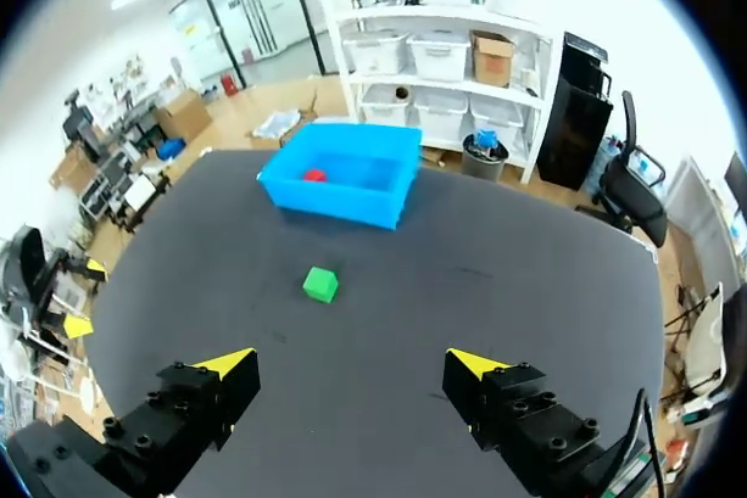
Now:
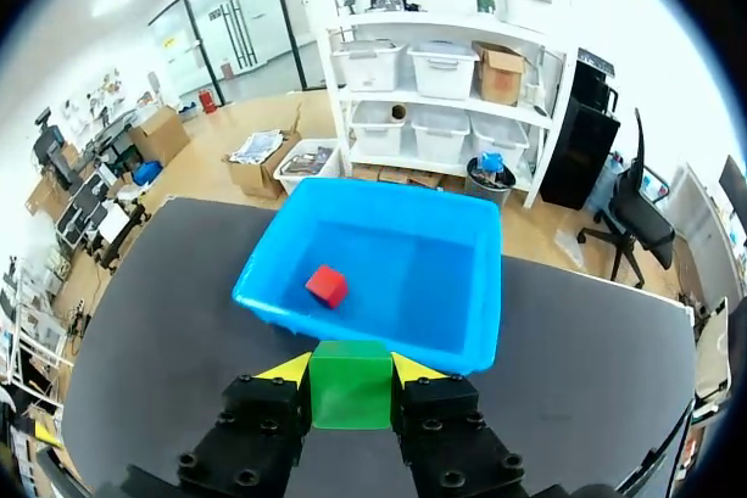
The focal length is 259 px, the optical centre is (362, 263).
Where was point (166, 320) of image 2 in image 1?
[204, 219]
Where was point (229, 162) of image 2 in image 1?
[251, 137]
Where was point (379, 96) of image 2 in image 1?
[384, 79]
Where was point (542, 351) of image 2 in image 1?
[462, 224]
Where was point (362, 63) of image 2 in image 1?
[368, 51]
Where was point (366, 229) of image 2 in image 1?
[346, 156]
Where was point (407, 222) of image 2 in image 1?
[371, 148]
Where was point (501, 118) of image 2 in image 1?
[495, 99]
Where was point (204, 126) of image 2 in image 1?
[225, 107]
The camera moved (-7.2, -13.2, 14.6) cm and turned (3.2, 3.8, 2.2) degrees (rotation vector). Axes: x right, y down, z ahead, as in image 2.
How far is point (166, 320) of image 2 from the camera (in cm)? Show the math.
In image 1: (204, 219)
Lens distortion: too large to triangulate
Depth by eye ≈ 28.0 cm
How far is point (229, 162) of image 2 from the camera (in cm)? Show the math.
In image 1: (251, 137)
Lens distortion: too large to triangulate
Depth by eye ≈ 136.6 cm
